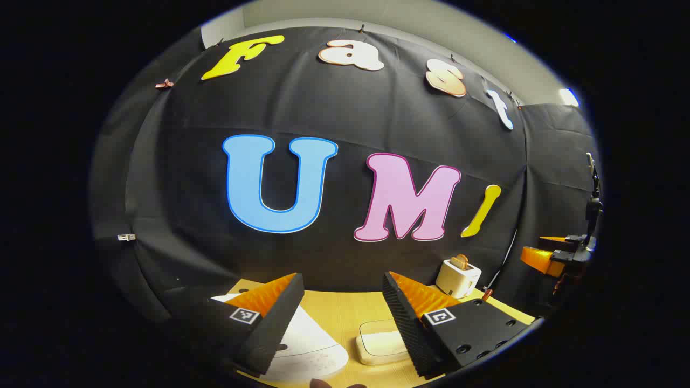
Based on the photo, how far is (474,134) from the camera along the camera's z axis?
0.469 m

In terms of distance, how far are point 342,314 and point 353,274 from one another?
18.8 cm

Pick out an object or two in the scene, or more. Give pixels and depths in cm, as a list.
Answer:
- wooden table (337,317): 47.8 cm
- white toaster (458,277): 50.4 cm

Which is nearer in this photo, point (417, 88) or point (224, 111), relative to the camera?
point (224, 111)

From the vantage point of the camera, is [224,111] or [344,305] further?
[344,305]

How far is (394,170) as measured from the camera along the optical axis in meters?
0.483

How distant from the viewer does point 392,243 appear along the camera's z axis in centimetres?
55.6

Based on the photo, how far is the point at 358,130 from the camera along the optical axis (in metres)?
0.453

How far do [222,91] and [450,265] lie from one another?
1133 millimetres

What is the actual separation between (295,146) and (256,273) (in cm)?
52.1

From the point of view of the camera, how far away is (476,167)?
1.628 feet

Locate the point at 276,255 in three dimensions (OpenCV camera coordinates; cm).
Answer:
(-22.4, 21.3, 51.3)

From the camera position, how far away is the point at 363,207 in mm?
506

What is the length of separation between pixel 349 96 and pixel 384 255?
60.4cm

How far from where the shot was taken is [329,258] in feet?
1.787

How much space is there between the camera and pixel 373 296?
0.620 m

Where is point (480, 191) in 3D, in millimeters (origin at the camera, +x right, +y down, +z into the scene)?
(532, -35, 516)
